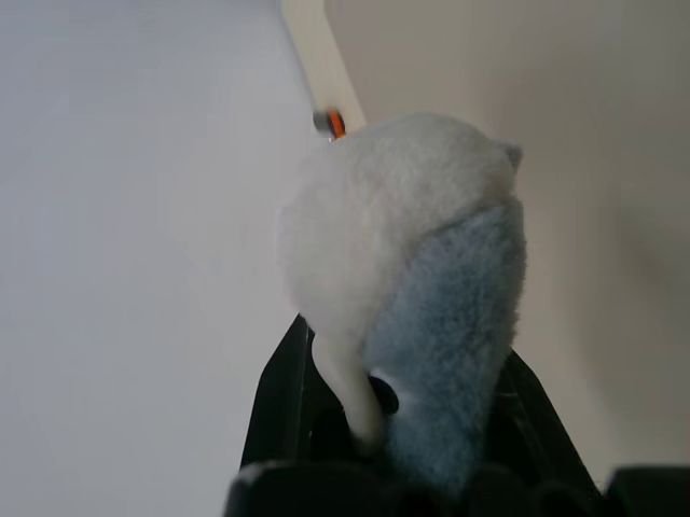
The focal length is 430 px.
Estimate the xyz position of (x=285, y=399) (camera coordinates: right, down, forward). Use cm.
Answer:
(-0.9, 2.0, 6.2)

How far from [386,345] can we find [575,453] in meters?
0.032

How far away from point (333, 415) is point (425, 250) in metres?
0.027

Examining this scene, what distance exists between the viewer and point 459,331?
0.188 feet

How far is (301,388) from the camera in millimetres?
62

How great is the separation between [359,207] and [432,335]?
20 millimetres

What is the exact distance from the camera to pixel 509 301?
2.28 inches

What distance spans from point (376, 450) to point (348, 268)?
26 mm

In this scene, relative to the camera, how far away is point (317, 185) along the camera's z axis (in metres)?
0.064

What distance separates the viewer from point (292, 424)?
5.8 cm

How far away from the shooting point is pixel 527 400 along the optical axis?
0.064 m

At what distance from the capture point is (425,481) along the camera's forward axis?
0.056 metres

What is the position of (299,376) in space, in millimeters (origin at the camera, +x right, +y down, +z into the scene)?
(-7, 18, 65)

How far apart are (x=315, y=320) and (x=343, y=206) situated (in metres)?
0.017

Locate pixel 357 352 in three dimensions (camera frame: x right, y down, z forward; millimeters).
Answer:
(2, 13, 61)

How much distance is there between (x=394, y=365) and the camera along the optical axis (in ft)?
0.194

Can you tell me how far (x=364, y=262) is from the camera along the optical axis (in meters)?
0.060

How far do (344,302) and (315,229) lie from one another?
0.037 feet
